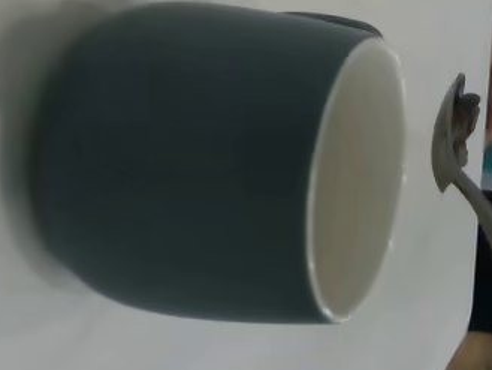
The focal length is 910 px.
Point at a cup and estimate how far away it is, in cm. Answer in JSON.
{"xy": [217, 158], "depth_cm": 22.9}
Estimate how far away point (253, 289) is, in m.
0.237
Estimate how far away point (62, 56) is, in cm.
27.0
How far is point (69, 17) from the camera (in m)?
0.274
